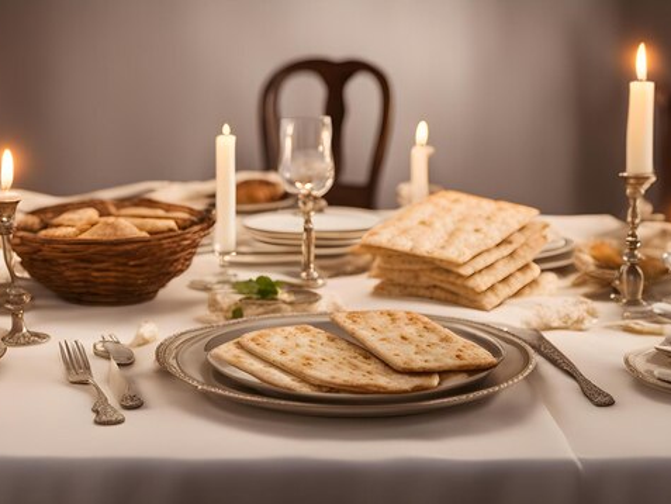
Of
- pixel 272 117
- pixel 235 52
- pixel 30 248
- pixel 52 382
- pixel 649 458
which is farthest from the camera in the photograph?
pixel 235 52

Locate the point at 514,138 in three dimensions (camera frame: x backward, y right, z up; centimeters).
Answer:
(-543, 86, 55)

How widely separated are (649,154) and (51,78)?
3887 mm

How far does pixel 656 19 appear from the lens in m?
5.35

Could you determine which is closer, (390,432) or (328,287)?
(390,432)

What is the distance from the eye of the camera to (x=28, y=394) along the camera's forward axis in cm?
126

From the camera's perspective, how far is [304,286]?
189 cm

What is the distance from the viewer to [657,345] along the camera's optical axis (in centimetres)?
137

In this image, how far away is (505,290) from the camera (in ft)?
5.89

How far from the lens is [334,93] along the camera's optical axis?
405 cm

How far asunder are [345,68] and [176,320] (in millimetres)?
2492

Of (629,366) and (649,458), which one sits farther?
(629,366)

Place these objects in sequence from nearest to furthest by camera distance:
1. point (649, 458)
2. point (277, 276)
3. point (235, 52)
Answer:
1. point (649, 458)
2. point (277, 276)
3. point (235, 52)

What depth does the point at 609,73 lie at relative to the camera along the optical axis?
538 centimetres

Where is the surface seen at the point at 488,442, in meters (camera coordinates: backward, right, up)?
(-1.11, 0.15, -0.19)

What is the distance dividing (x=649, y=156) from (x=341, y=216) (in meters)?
0.74

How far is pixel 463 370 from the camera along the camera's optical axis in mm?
1234

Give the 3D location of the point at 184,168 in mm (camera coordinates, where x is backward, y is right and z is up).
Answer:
(-5241, -707, 393)

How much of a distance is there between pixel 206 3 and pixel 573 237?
126 inches

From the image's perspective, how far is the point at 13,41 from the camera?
16.8 ft

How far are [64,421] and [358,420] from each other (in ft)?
1.01

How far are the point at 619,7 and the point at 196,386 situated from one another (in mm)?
4564

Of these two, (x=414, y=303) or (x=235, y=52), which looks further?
(x=235, y=52)
